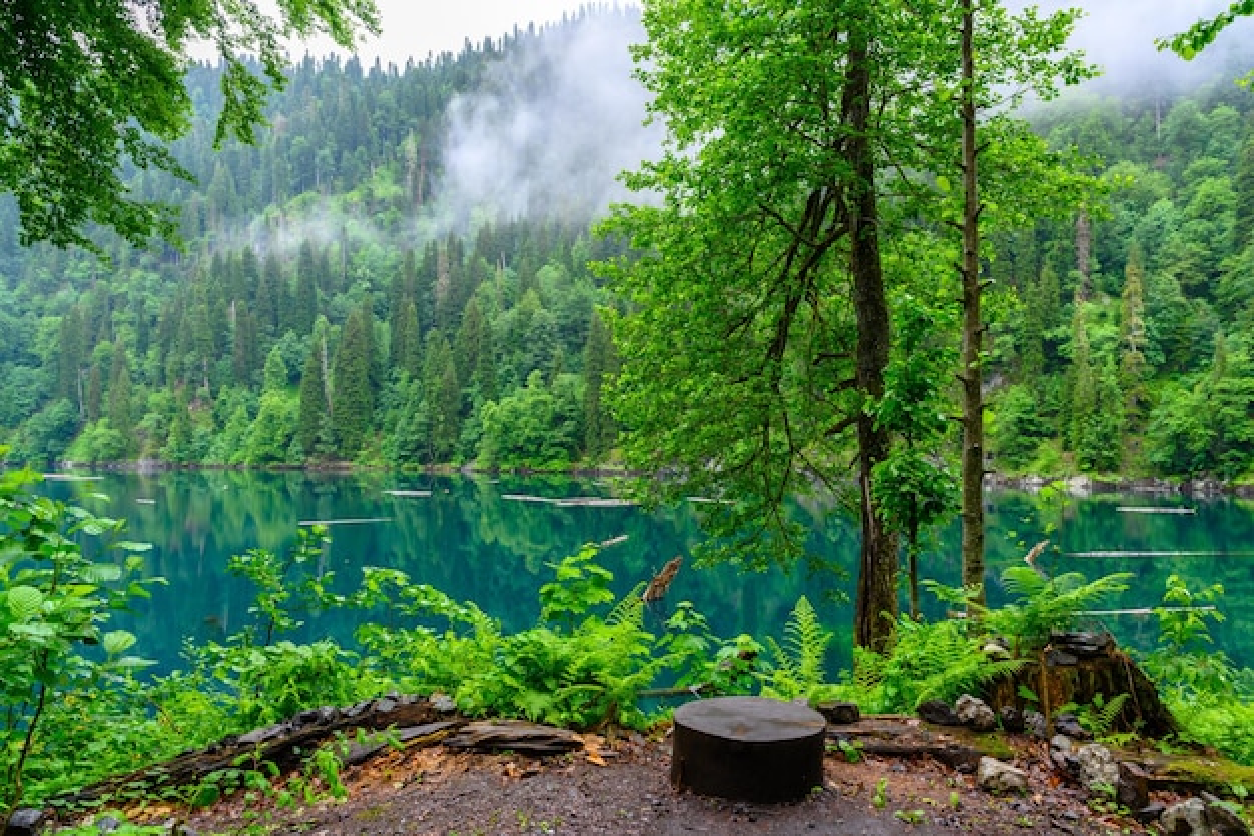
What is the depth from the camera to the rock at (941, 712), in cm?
482.2
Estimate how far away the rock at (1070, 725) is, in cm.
457.2
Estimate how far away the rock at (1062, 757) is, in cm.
418.2
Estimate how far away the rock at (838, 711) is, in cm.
492.2
